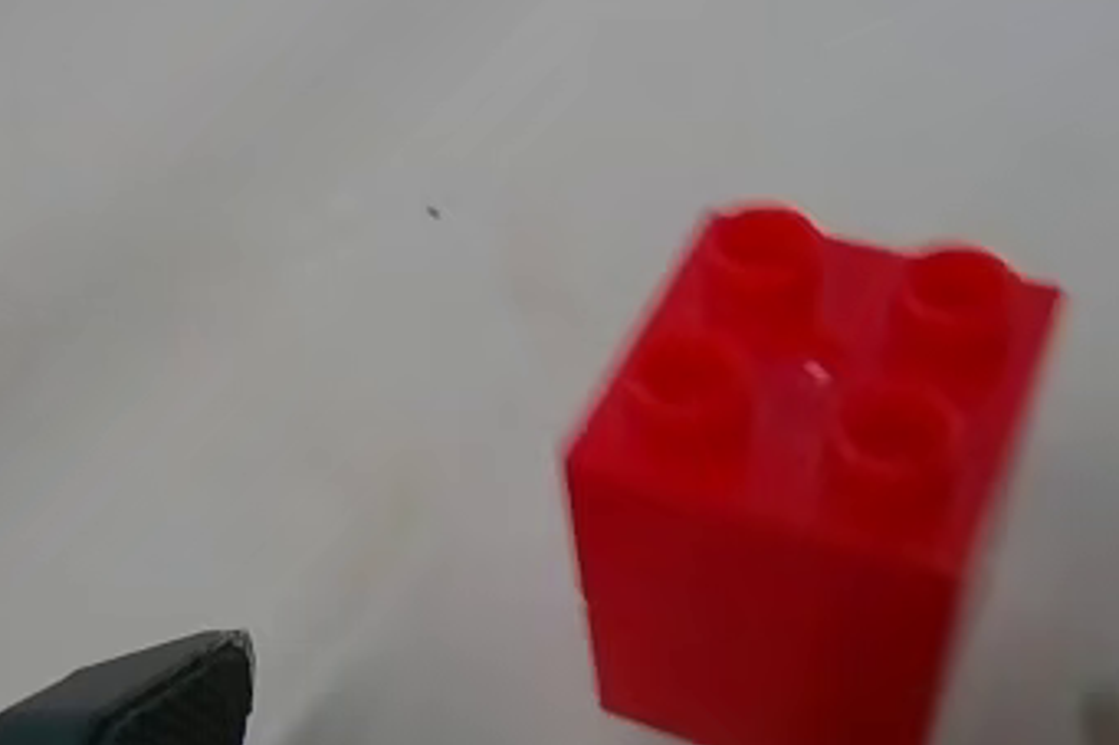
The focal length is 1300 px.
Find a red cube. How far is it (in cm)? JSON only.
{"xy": [815, 497], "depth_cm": 8.9}
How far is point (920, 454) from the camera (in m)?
0.088
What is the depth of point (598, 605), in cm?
10.5
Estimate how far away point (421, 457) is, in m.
0.136
